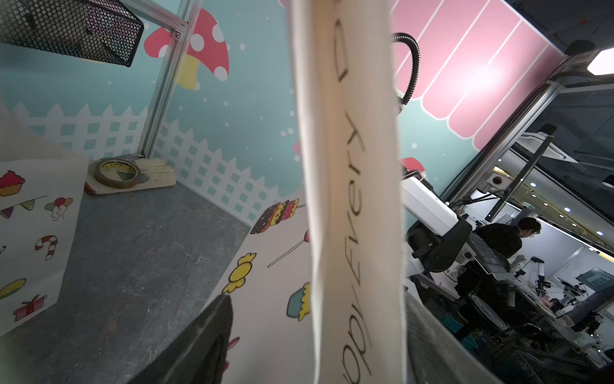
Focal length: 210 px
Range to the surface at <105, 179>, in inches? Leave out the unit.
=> 22.1
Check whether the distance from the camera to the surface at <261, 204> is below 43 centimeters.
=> No
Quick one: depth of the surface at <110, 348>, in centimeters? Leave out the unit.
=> 34.1
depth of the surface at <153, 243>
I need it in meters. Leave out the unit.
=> 0.521
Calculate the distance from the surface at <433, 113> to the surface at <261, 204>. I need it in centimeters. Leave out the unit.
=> 64.9
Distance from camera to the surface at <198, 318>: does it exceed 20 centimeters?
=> No
